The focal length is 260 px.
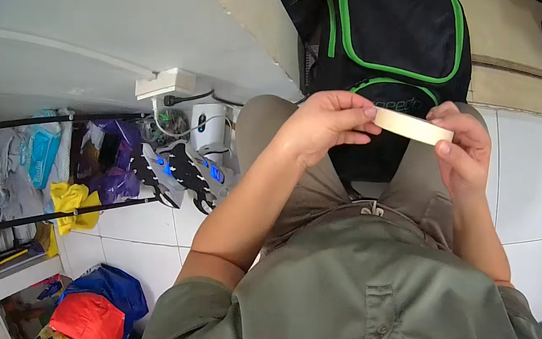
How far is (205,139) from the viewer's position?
2.661 ft

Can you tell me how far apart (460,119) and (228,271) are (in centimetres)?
31.1

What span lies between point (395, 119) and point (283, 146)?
117mm

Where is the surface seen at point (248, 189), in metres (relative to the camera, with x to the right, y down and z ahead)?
(-0.026, 0.022, 0.294)

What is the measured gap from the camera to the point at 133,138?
2.672ft

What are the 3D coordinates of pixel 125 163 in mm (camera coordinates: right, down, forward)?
(-497, -30, 791)

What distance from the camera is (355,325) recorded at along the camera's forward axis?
0.178m

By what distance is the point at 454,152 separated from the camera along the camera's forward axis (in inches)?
7.96

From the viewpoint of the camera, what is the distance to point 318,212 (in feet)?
1.462

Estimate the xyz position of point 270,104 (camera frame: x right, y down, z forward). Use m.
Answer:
(-0.004, -0.118, 0.466)

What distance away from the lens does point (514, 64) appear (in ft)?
1.650

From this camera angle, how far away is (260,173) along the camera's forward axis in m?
0.287

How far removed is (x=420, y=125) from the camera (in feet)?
0.685

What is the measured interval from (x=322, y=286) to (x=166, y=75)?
1.568 ft

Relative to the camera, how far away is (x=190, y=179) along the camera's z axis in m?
0.660
